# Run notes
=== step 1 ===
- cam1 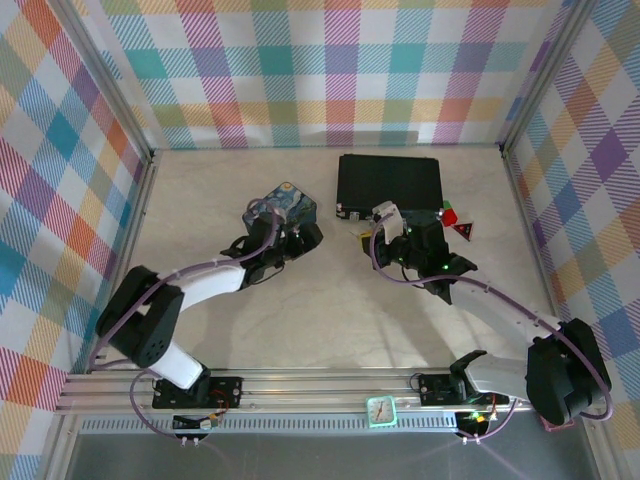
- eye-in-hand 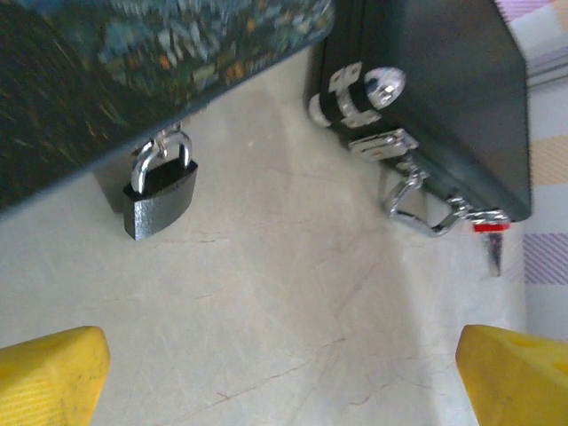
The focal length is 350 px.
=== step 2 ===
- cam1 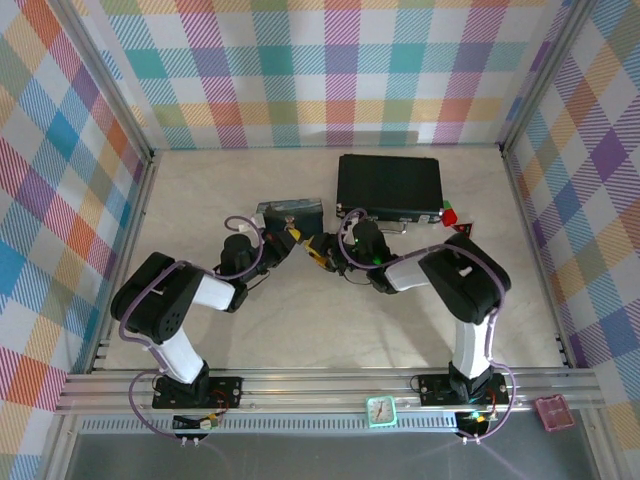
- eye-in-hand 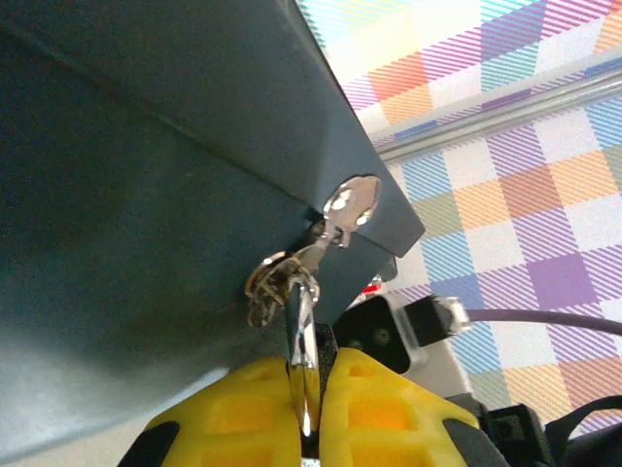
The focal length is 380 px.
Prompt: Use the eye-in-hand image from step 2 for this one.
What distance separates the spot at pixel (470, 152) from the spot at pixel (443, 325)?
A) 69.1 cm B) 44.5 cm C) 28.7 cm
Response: A

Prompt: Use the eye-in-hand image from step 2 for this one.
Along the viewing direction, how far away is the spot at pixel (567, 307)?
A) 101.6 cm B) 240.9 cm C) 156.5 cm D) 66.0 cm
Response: D

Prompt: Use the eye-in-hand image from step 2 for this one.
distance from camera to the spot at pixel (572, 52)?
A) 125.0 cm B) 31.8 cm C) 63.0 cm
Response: C

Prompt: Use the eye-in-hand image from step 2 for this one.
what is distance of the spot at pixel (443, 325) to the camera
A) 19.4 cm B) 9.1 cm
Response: A

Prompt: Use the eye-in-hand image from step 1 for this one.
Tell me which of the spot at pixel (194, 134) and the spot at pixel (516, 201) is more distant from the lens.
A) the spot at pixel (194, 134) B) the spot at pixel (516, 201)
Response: B

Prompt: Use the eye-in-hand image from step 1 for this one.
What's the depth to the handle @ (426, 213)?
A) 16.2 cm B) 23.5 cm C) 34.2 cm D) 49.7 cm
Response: C

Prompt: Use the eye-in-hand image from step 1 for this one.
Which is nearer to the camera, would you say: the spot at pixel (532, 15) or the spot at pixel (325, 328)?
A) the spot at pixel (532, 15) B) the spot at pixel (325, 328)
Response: B

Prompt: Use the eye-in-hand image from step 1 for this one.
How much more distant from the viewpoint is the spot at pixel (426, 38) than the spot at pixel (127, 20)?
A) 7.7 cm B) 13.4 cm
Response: B

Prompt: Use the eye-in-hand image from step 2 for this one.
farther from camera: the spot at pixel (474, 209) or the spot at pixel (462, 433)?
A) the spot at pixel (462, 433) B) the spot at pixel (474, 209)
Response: B

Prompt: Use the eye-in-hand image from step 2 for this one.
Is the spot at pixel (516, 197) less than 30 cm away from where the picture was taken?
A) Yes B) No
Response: B

